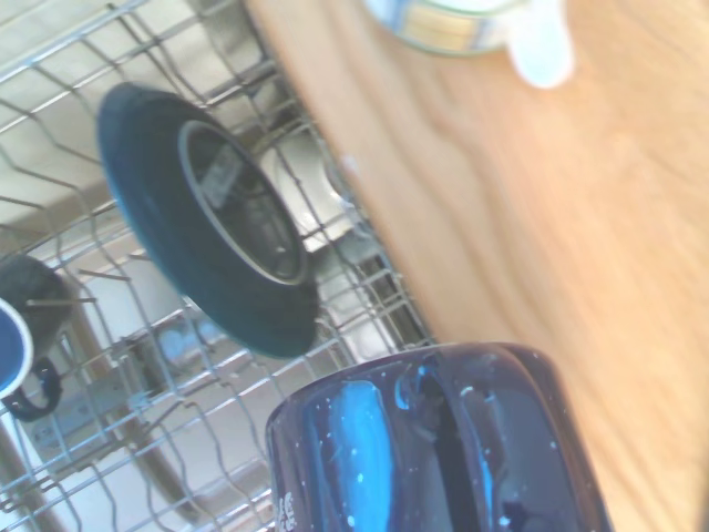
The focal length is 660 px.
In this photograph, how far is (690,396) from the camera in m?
0.255

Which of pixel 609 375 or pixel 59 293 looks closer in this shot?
pixel 609 375

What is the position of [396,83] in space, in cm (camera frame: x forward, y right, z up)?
(25.3, 1.2, 7.1)

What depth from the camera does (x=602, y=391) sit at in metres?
0.254

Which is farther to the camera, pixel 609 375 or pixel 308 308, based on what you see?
pixel 308 308

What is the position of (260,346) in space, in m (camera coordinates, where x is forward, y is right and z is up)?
(0.381, -0.059, -0.044)

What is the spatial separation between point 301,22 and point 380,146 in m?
0.055

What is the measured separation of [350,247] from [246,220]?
0.381ft

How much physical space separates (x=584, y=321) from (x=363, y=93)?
0.396ft

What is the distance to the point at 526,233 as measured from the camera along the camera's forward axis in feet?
0.833

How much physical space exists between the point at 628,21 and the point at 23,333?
0.407 metres

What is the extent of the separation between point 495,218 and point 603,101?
0.199 feet

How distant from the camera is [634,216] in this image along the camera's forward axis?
0.255 m

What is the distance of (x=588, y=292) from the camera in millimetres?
254

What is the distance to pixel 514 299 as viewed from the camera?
25.3cm

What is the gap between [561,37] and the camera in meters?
0.224

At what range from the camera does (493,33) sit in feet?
0.781

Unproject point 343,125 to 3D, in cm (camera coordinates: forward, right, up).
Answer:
(25.2, -0.8, 5.5)

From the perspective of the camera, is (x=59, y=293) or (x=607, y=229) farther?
(x=59, y=293)

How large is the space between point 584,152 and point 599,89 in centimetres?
2.5

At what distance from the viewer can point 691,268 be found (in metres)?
0.256
